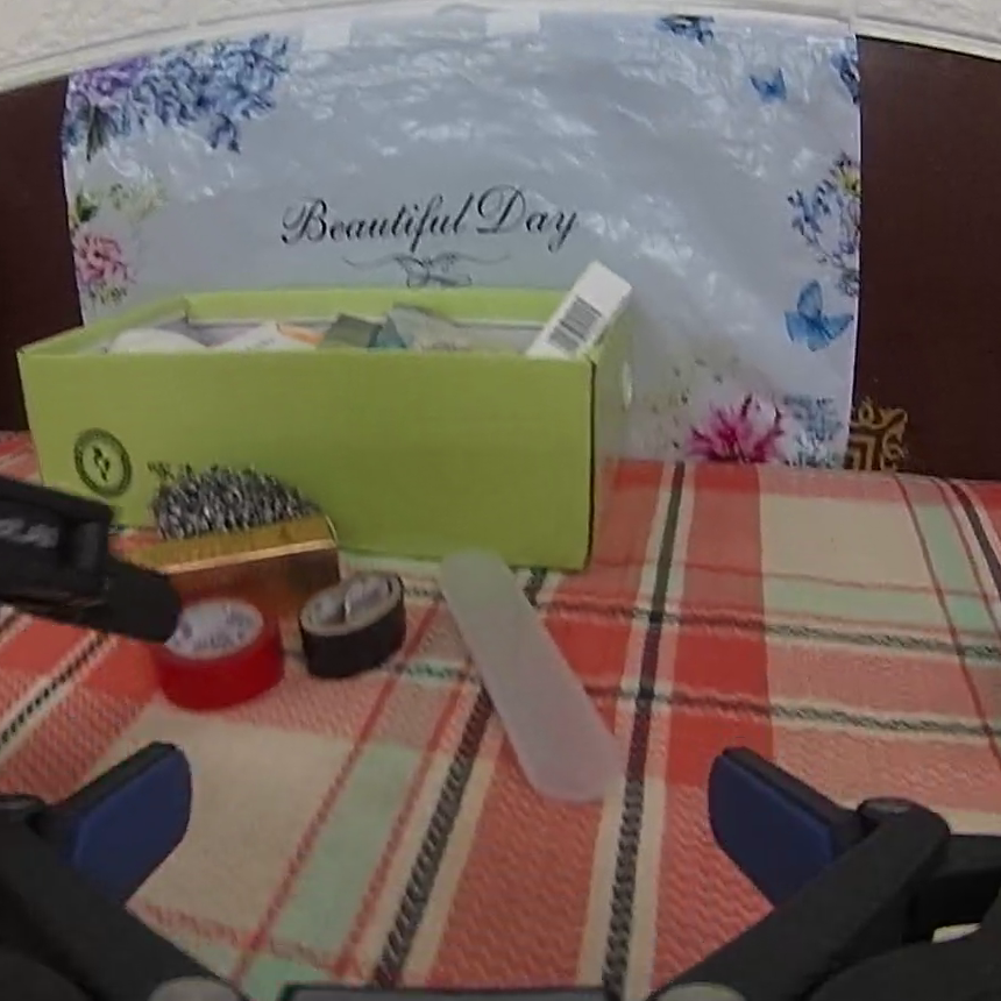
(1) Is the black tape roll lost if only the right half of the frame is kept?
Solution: yes
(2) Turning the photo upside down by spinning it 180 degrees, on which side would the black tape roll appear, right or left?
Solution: right
